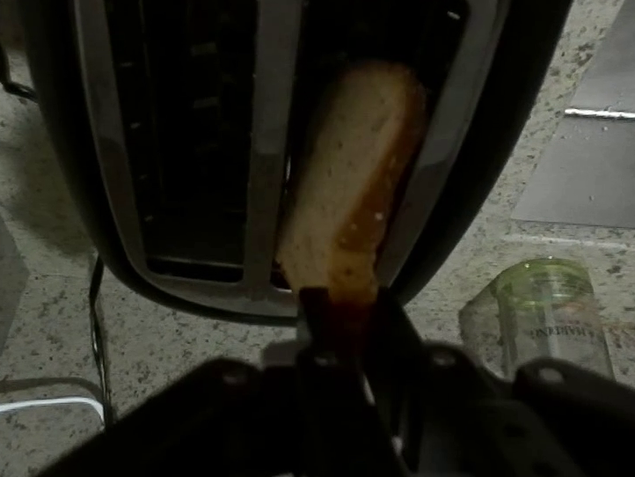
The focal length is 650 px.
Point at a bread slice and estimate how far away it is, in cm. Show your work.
Position in the image: (368, 125)
Edges: (321, 287), (388, 62)
Apparent size = sqrt((388 - 321)^2 + (287 - 62)^2) = 235 px
Physical size ≈ 5.7 cm
Distance from the camera = focal length * physical size / apparent size = 650 * 5.7 / 235 = 15.8 cm
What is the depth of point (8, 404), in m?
0.590
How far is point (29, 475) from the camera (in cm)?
56.5
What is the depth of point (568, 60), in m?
0.383
